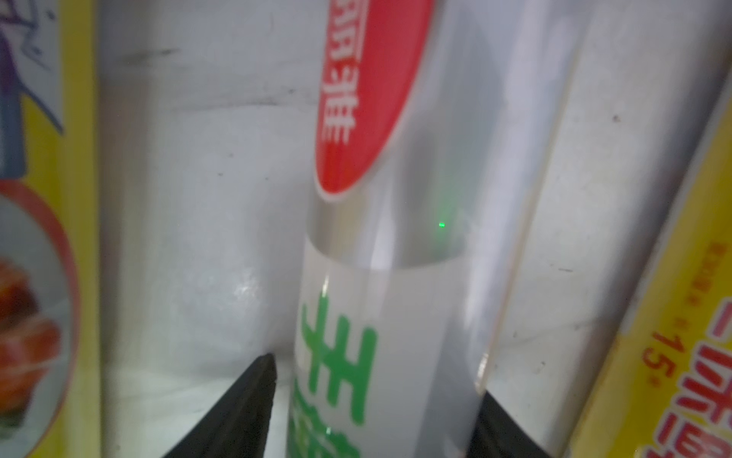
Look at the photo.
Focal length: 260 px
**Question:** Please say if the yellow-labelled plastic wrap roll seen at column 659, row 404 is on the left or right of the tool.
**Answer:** right

